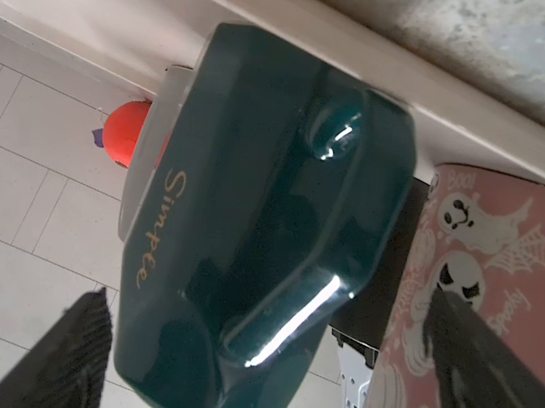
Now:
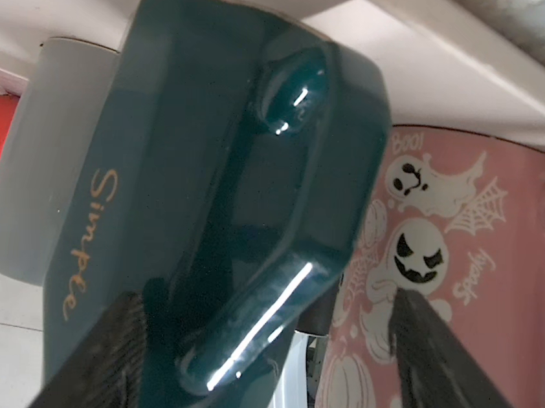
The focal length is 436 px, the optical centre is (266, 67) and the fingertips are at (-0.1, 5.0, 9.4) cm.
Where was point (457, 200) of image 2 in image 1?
[500, 240]
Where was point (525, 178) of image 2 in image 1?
out of view
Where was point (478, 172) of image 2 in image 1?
[523, 216]
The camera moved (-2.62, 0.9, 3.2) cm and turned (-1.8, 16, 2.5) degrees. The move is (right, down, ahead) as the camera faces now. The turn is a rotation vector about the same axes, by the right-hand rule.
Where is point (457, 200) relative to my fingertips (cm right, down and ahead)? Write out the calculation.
In image 1: (500, 240)
Lens distortion: small
Without the rotation = (500, 240) rotated by (1.8, -16, -2.5) degrees = (365, 201)
Shift in x = 365 - 457 = -92 px
Pixels from centre = 365 - 266 = 99 px
Depth = (focal length × move right - pixels from centre × move ahead) / shift = (436 × (-2.62) - 99 × 3.2) / (-92) = (-1142.32 - 316.8) / (-92) = -1459.12 / (-92) = 15.9 cm
Right of the camera ≈ 7.0 cm
Down from the camera ≈ 4.5 cm
Offset = (right, down, depth) - fingertips = (7.0, 4.5, 15.9) - (-0.1, 5.0, 9.4) = (7.1, -0.5, 6.5) cm
Is that point where the fingertips would close? no
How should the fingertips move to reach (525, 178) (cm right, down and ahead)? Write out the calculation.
In image 1: out of view, so can't triangulate
Estimated depth ≈ 15.8 cm
Right of the camera ≈ 9.4 cm
Down from the camera ≈ 3.8 cm
Offset = (right, down, depth) - fingertips = (9.4, 3.8, 15.8) - (-0.1, 5.0, 9.4) = (9.5, -1.2, 6.4) cm
Is that point where the fingertips would close? no
